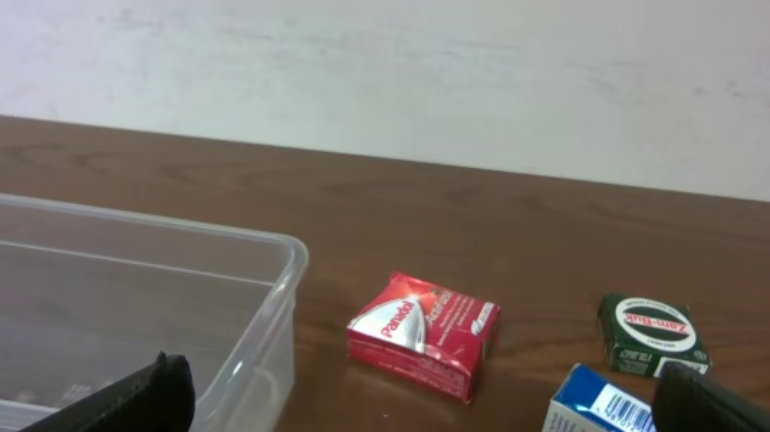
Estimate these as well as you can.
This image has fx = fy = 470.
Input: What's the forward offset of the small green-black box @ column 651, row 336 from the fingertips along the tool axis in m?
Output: Close to 0.190m.
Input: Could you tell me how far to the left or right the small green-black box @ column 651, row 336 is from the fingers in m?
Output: Around 0.157m right.
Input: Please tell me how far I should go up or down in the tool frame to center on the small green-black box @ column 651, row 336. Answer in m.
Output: You'd move 0.131m down.
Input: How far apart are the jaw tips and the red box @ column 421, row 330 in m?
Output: My estimate: 0.207m.
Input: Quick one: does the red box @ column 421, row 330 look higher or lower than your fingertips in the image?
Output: In the image, the red box @ column 421, row 330 appears higher than the fingertips.
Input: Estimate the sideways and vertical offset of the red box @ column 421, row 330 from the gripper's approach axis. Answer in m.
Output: You'd move 0.002m left and 0.114m down.
